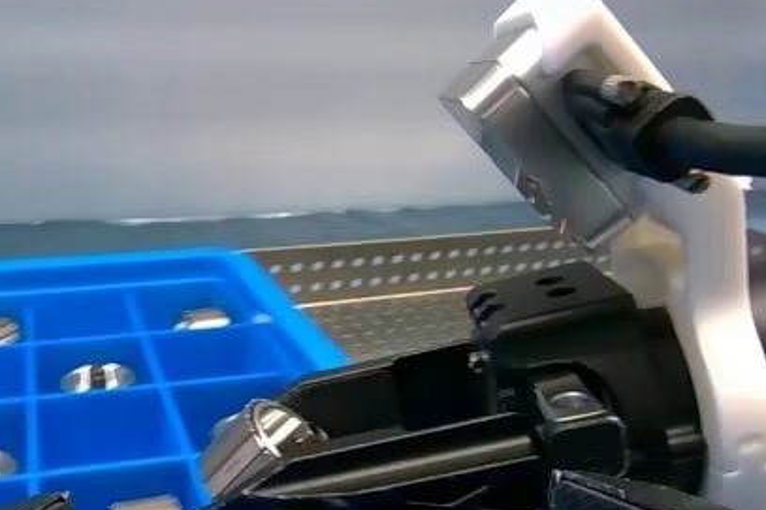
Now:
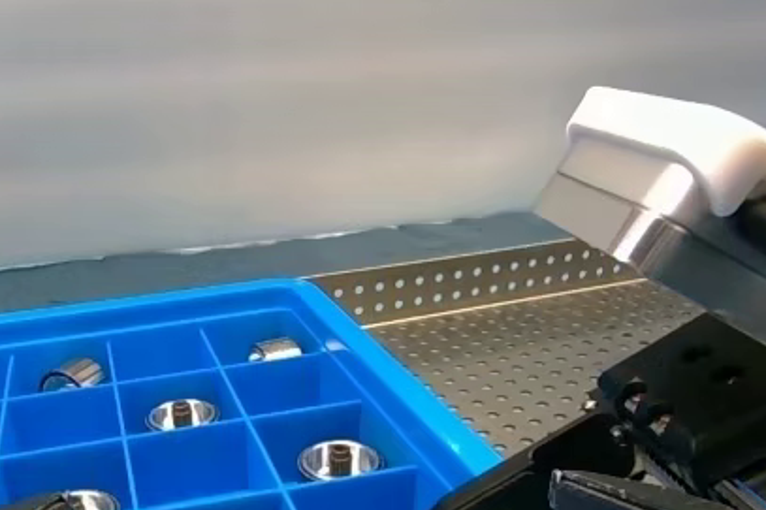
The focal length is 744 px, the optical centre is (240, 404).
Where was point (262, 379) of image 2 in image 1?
[186, 347]
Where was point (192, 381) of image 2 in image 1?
[113, 345]
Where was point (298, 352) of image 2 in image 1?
[226, 322]
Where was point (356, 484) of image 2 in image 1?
hidden
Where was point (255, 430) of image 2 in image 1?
[171, 396]
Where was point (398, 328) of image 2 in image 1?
[333, 309]
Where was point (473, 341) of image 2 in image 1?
[407, 326]
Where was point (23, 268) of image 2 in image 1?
out of view
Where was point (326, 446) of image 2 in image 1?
hidden
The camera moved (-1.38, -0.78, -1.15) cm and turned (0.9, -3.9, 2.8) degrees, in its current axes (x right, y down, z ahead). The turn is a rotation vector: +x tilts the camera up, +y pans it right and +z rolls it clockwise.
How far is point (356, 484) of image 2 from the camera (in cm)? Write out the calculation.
In image 1: hidden, so can't triangulate
Depth by eye ~ 26.1 cm
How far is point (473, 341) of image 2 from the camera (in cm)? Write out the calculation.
In image 1: (407, 326)
Lens distortion: small
Corrected for the turn = (407, 326) rotated by (-0.9, 3.9, -2.8) degrees = (457, 327)
Shift in x = 457 - 473 = -16 px
Pixels from centre = 457 - 240 = 217 px
Depth = (focal length * move right - pixels from centre * move ahead) / shift = (744 * (-1.38) - 217 * (-1.15)) / (-16) = (-1026.72 - (-249.55)) / (-16) = -777.17 / (-16) = 48.6 cm
